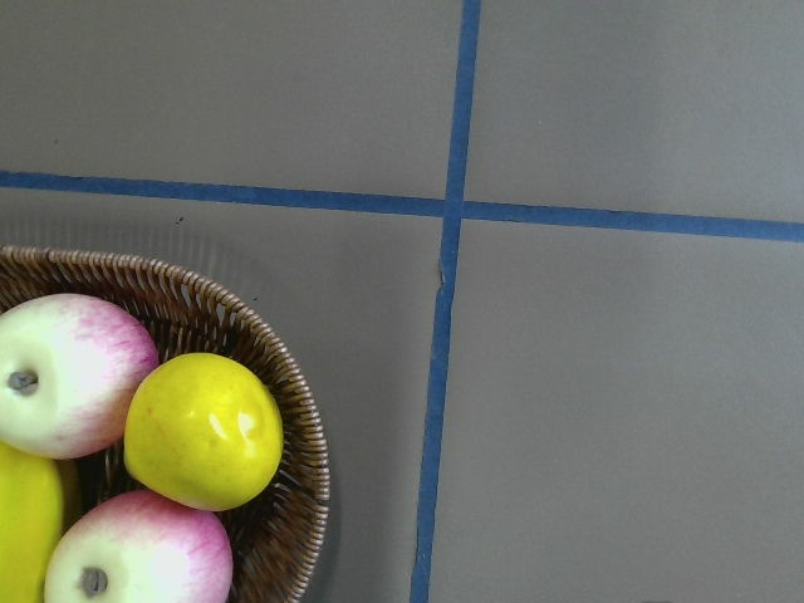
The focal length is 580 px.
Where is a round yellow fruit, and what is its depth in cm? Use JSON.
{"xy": [202, 440], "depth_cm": 25.0}
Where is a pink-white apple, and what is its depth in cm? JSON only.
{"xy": [77, 354], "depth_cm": 26.2}
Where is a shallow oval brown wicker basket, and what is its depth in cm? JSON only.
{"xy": [191, 314], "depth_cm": 31.1}
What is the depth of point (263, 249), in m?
0.333
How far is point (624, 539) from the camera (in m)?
0.316
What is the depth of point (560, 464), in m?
0.319
